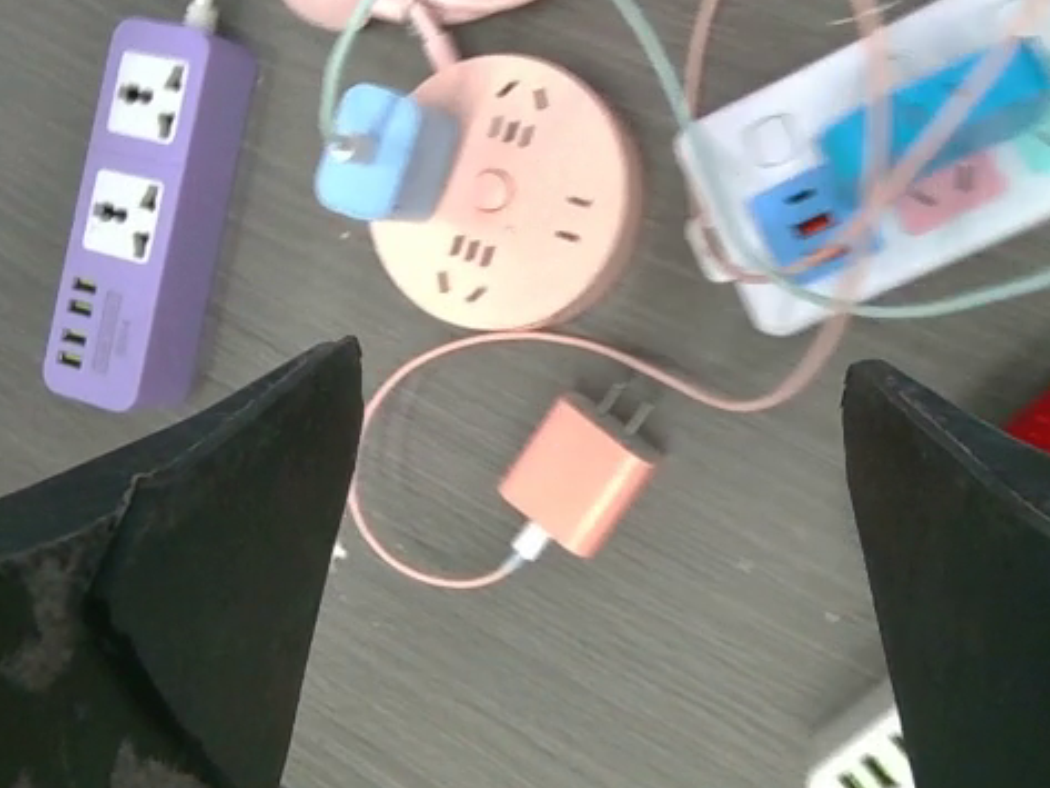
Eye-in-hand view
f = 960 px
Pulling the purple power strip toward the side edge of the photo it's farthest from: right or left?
right
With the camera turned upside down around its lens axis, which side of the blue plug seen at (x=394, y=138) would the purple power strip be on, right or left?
right
